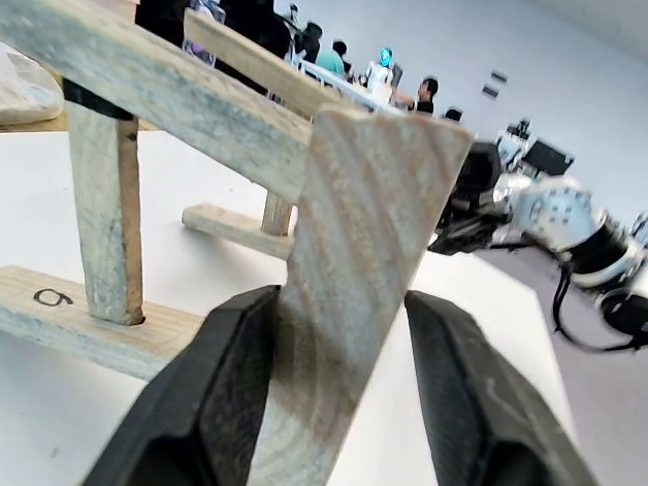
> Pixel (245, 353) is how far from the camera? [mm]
68 mm
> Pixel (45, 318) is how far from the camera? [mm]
132 mm
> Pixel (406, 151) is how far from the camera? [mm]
75 mm
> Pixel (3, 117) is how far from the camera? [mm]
379 mm
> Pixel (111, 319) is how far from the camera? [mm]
134 mm
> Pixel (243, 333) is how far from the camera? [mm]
67 mm
